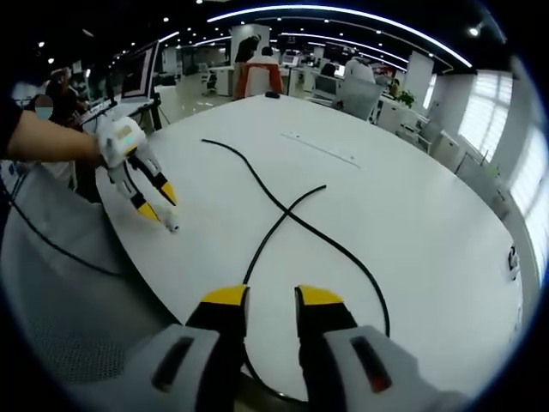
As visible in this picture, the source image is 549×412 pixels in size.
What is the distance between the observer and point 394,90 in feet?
10.666

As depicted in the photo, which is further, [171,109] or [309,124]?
[171,109]

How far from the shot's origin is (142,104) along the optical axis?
0.431 metres

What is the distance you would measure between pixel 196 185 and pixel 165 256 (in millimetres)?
180

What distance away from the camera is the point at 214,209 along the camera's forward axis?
343mm

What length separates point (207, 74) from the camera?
3.645 metres

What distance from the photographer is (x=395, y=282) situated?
0.853ft

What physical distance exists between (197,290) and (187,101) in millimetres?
4598

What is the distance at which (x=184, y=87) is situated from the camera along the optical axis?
3.982 m

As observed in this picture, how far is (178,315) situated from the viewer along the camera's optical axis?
20.1 centimetres

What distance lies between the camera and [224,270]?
0.261 meters

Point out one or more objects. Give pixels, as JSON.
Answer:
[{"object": "monitor", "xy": [139, 72]}]

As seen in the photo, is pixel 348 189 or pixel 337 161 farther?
pixel 337 161

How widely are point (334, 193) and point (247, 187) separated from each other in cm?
20.1

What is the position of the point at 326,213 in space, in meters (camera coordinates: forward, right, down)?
(0.362, 0.105, 0.010)

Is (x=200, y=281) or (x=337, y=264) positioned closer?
(x=200, y=281)

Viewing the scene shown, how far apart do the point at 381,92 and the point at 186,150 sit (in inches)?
54.16

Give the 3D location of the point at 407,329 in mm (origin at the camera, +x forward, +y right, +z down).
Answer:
(196, 230, 209)
